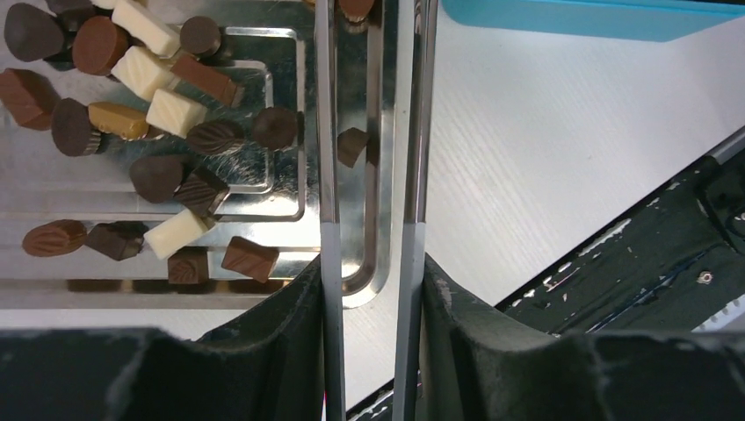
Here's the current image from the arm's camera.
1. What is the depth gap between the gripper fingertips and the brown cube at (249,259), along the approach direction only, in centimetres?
6.2
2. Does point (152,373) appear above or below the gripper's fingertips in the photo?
below
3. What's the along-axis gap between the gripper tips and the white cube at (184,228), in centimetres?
7.3
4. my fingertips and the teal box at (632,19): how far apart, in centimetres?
22.9
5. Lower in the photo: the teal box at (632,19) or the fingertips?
the fingertips
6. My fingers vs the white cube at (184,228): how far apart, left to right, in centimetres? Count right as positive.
-12.8
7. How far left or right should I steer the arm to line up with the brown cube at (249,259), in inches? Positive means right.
-3.4
